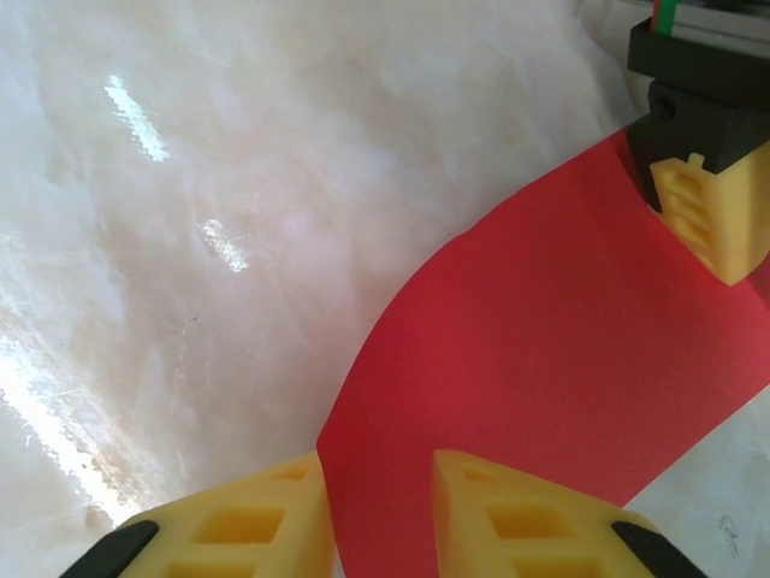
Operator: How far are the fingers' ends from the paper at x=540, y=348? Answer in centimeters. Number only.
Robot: 6.2
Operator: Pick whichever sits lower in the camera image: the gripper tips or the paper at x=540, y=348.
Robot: the gripper tips
